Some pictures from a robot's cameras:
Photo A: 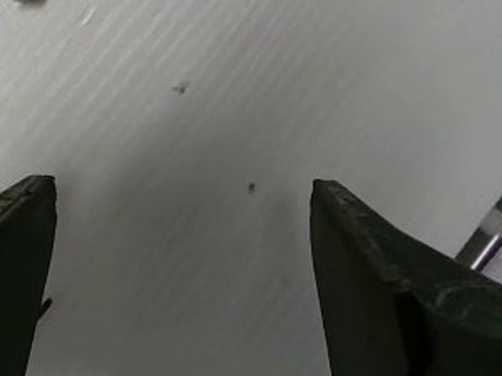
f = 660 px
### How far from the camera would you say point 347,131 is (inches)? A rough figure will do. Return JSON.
{"result_in": 8}

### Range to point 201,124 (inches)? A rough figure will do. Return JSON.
{"result_in": 7}

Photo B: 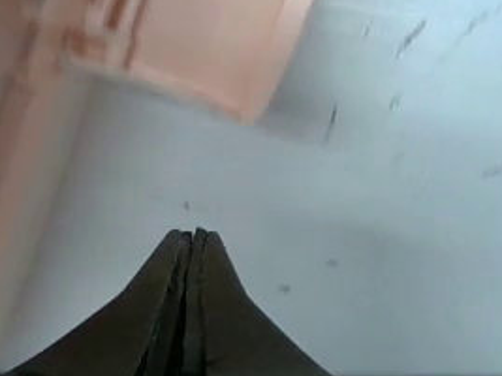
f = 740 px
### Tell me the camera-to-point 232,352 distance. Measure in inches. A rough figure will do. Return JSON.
{"result_in": 3}

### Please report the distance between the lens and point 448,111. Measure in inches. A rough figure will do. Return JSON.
{"result_in": 11}

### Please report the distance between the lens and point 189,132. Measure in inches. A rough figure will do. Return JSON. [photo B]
{"result_in": 11}

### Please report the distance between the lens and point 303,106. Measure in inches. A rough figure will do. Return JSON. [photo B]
{"result_in": 11}

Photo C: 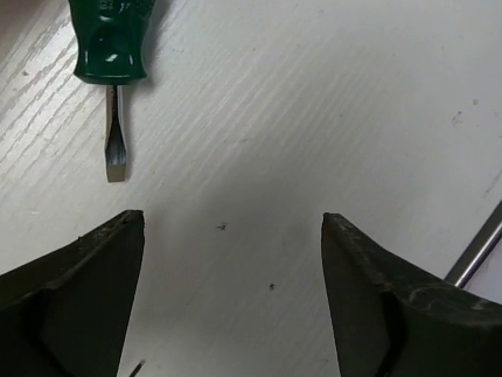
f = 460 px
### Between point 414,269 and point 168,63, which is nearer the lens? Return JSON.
{"result": "point 414,269"}

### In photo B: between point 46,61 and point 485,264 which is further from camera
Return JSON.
{"result": "point 485,264"}

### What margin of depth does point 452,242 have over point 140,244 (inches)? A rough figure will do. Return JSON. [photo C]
{"result_in": 2}

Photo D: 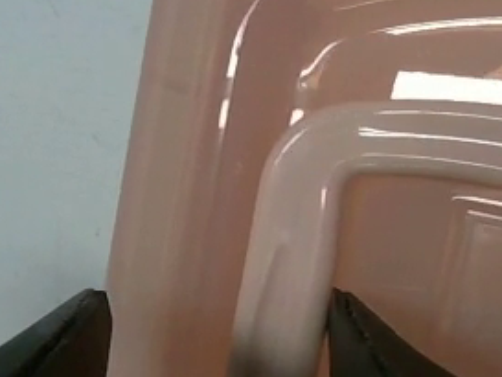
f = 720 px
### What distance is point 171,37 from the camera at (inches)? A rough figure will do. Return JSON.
{"result_in": 17}

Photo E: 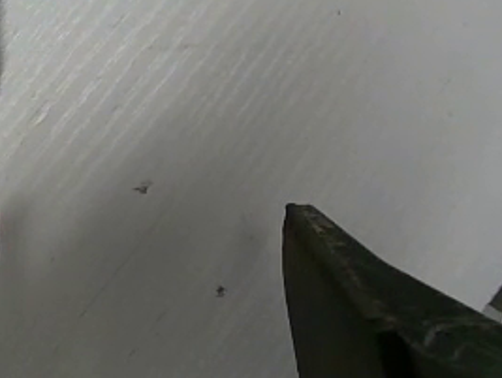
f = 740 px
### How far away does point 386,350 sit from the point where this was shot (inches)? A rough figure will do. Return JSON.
{"result_in": 3}

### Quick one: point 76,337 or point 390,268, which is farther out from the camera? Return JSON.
{"result": "point 76,337"}

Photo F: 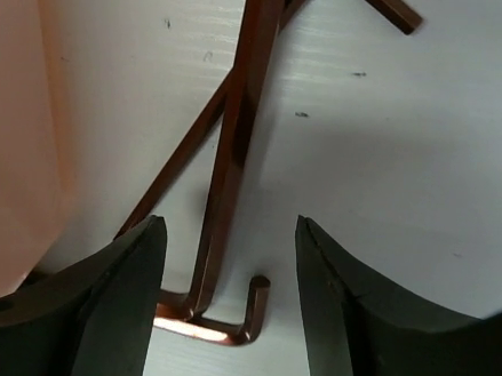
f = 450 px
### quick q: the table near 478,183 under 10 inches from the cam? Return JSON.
{"result": true}

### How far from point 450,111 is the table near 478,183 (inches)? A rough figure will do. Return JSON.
{"result_in": 1}

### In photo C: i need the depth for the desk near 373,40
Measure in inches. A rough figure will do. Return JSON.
{"result_in": 7}

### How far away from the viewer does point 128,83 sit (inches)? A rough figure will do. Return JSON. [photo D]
{"result_in": 17}

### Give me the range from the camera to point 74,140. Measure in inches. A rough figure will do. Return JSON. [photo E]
{"result_in": 7}

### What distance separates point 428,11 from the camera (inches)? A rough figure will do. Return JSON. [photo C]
{"result_in": 7}

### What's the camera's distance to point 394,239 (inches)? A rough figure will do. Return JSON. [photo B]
{"result_in": 12}

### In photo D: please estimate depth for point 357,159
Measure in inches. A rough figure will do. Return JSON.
{"result_in": 5}

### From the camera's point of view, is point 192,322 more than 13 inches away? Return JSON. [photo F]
{"result": false}

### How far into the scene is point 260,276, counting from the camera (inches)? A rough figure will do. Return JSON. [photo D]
{"result_in": 6}

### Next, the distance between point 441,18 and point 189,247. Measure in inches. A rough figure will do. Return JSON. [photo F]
{"result_in": 5}

